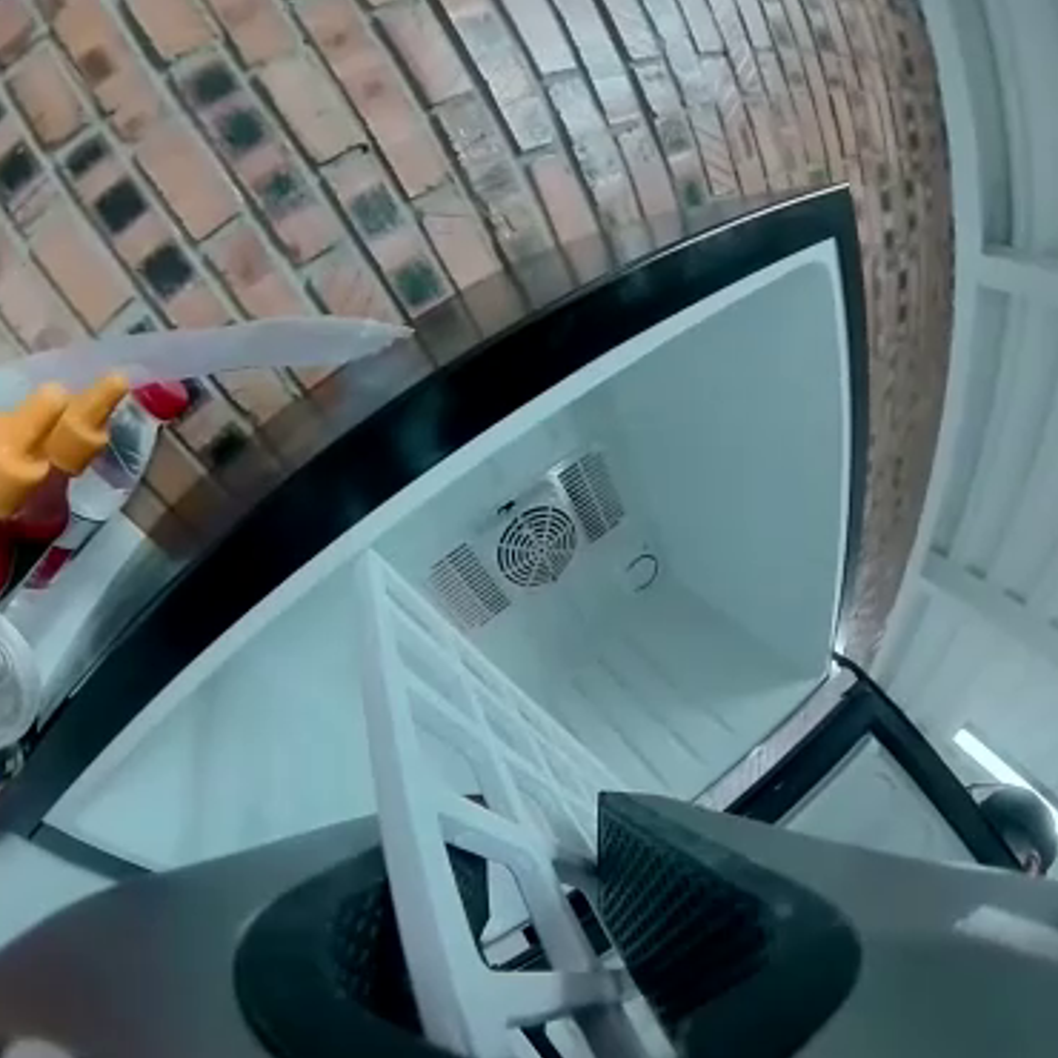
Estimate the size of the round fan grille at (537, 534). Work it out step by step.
Real span ≈ 7.7 cm
Edge pixels: (537, 507), (537, 584)
Apparent span = 584 - 507 = 77 px
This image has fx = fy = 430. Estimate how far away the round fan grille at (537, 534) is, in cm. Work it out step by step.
Distance = focal length · real span / apparent span = 430 · 7.7 / 77 = 43.0 cm
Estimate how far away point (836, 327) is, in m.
0.164
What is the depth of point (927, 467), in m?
1.160
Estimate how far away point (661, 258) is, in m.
0.114
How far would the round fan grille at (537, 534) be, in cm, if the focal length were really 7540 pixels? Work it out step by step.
Distance = focal length · real span / apparent span = 7540 · 7.7 / 77 = 754.0 cm
